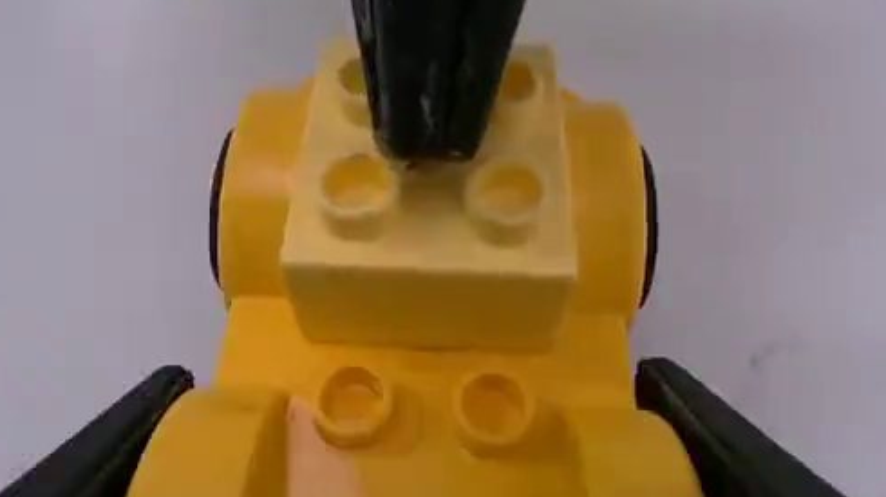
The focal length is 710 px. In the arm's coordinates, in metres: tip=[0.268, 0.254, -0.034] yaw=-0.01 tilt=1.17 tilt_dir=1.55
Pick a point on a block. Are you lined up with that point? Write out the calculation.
Block: pixel (451, 253)
Where the gripper would land, going straight down: (419, 403)
Error right in the image ≈ 0.003 m
Error up in the image ≈ 0.004 m
Image right, in the arm's axes = (cos(yaw), sin(yaw)) = (cos(-0.01), sin(-0.01)) = (1.000, -0.010)
Image up, in the arm's axes = (-sin(yaw), cos(yaw)) = (0.010, 1.000)
Move = error right * image right + error up * image up = 0.003 * (1.000, -0.010) + 0.004 * (0.010, 1.000) = (0.003, 0.004) m
New position = tip + move = (0.268, 0.254) + (0.003, 0.004) = (0.271, 0.258) m
Distance to move = sqrt(0.003^2 + 0.004^2) = 0.005 m
Lined up (within 0.02 m)? 0.005 < 0.02, so yes
